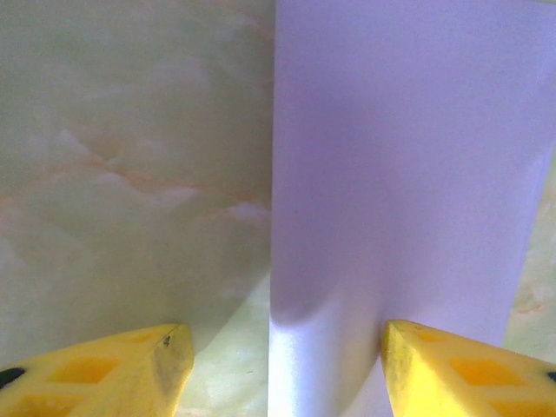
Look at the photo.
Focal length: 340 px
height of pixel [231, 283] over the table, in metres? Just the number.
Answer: 0.000
